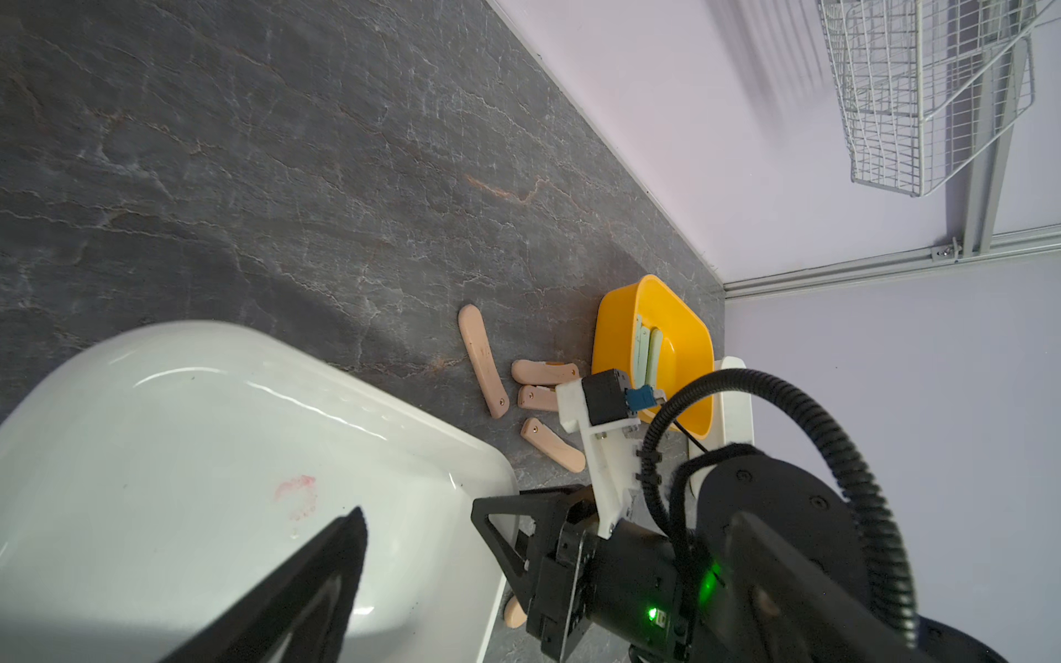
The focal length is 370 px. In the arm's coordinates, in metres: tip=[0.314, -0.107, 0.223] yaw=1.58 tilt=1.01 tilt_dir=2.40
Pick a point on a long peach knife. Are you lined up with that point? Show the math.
Long peach knife: pixel (469, 321)
Spot straight below the gripper: (302, 465)
Offset right in the image ≈ 0.121 m
Offset up in the image ≈ 0.101 m
Image right, in the arm's axes = (cos(yaw), sin(yaw)) = (cos(1.58), sin(1.58)) = (-0.009, 1.000)
Image up, in the arm's axes = (-sin(yaw), cos(yaw)) = (-1.000, -0.009)
Move = offset right × image right + offset up × image up = 0.121 × (-0.009, 1.000) + 0.101 × (-1.000, -0.009) = (-0.102, 0.120) m
Target = tip + move = (0.314, -0.107) + (-0.102, 0.120) = (0.212, 0.013) m
Distance to move = √((-0.102)² + 0.120²) = 0.157 m
Lined up (within 0.02 m)? 0.157 ≥ 0.02, so no
